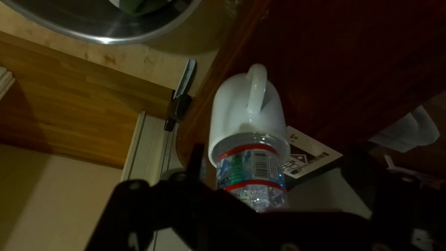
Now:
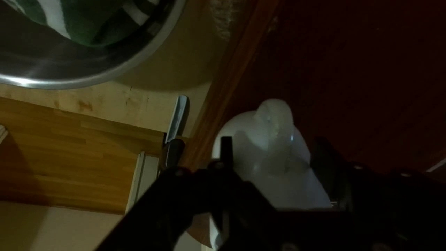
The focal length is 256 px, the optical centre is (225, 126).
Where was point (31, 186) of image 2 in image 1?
[35, 133]
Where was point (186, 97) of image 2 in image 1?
[195, 61]
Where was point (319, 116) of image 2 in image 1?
[294, 84]
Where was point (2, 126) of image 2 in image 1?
[10, 72]
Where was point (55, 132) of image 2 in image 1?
[61, 83]
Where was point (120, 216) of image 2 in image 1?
[118, 170]
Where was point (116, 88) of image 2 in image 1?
[137, 47]
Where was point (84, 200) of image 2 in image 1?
[85, 152]
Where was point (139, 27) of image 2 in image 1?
[167, 2]
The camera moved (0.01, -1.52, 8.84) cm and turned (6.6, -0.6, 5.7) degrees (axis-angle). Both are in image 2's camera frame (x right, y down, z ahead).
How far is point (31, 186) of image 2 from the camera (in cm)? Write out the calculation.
In image 1: (35, 133)
Lens distortion: small
Corrected for the turn = (35, 133) rotated by (-6.6, 0.6, -5.7) degrees = (40, 181)
Parallax in x = 40 - 31 = 9 px, too small to triangulate
Depth by eye ≈ 202.7 cm
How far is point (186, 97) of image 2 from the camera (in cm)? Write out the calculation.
In image 1: (195, 61)
Lens distortion: small
Corrected for the turn = (195, 61) rotated by (-6.6, 0.6, -5.7) degrees = (194, 95)
Parallax in x = 194 - 186 = 8 px, too small to triangulate
Depth by eye ≈ 39.1 cm
